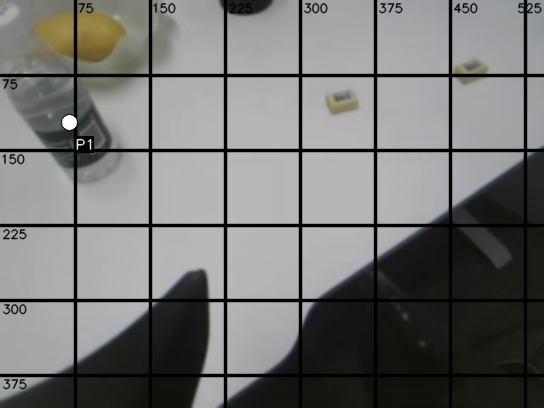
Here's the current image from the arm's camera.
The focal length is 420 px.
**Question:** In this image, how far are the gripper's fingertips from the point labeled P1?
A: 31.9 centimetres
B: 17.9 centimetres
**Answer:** A

